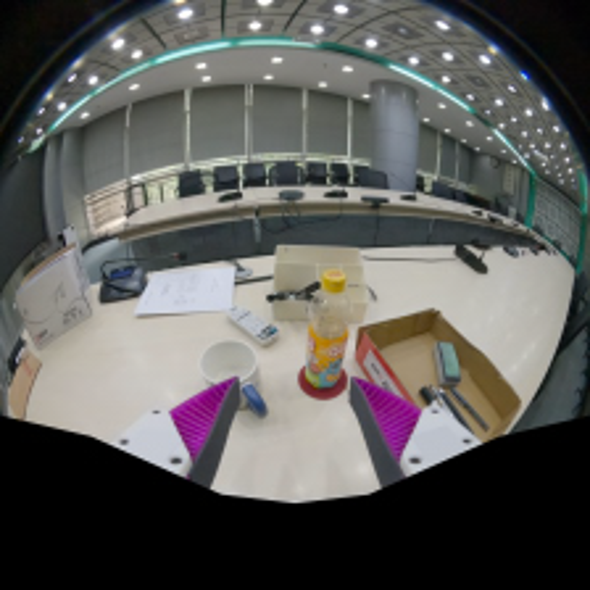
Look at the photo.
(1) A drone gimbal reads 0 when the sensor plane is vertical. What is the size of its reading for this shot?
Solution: 34°.
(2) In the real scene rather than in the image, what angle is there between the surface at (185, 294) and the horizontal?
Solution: 3°.
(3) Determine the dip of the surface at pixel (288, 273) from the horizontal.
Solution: 64°.
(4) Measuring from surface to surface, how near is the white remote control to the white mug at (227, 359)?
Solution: 69 millimeters.
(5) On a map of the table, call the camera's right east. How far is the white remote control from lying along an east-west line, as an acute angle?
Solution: 38°.
